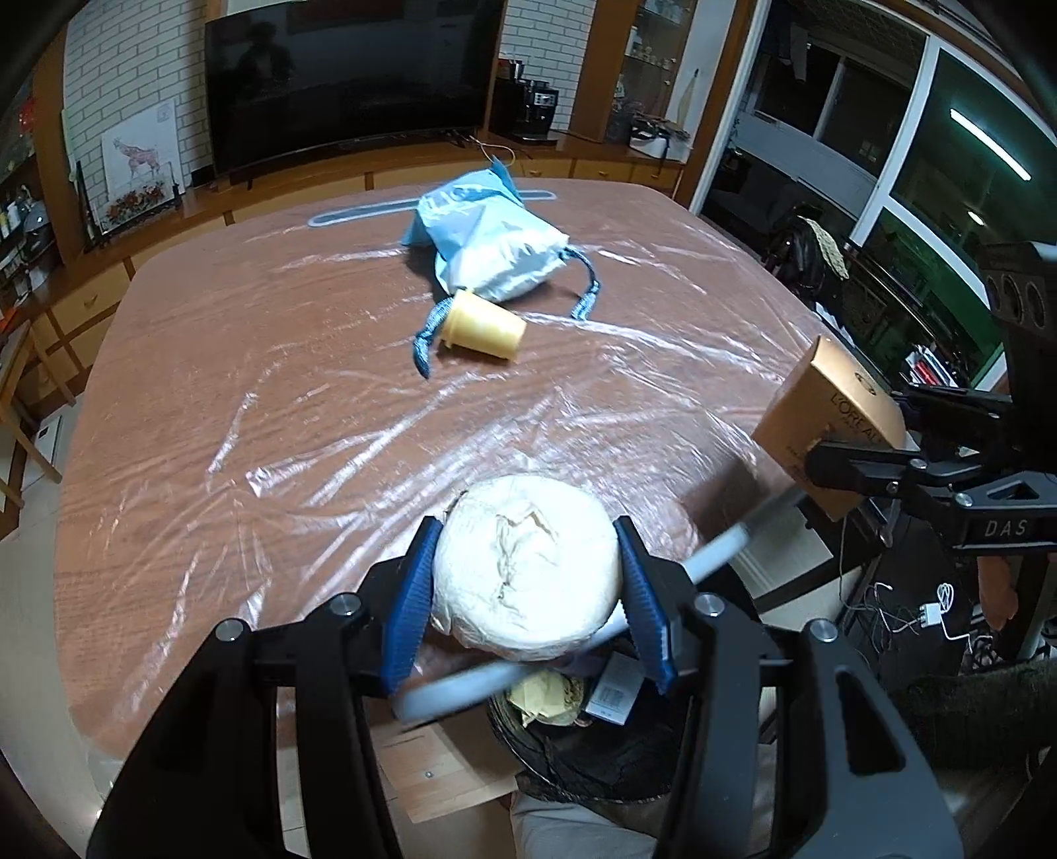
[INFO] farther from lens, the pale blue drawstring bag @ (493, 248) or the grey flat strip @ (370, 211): grey flat strip
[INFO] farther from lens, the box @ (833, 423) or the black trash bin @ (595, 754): black trash bin
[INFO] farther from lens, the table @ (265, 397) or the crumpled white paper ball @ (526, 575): table
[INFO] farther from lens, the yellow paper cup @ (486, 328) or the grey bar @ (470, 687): yellow paper cup
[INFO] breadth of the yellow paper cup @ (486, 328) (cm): 2.7
